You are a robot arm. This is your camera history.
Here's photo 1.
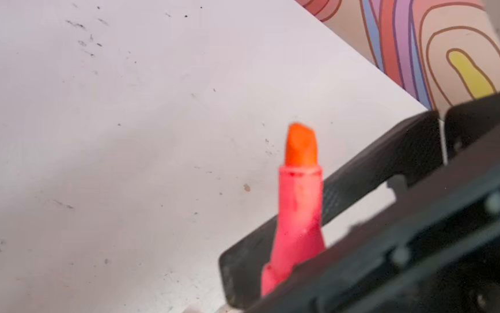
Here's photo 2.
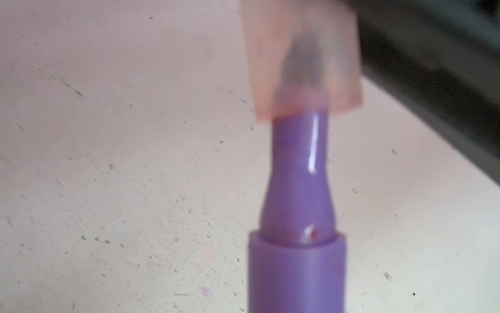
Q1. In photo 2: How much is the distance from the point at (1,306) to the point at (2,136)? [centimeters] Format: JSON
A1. {"value_cm": 8.3}

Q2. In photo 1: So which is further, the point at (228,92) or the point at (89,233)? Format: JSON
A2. {"value": "point at (228,92)"}

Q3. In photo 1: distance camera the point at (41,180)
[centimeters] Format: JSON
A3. {"value_cm": 29.9}

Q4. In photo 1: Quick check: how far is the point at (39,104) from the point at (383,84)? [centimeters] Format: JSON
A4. {"value_cm": 41.1}

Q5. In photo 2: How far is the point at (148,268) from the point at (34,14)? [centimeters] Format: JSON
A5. {"value_cm": 16.3}

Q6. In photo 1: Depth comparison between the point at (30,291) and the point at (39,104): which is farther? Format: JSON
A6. {"value": "point at (39,104)"}

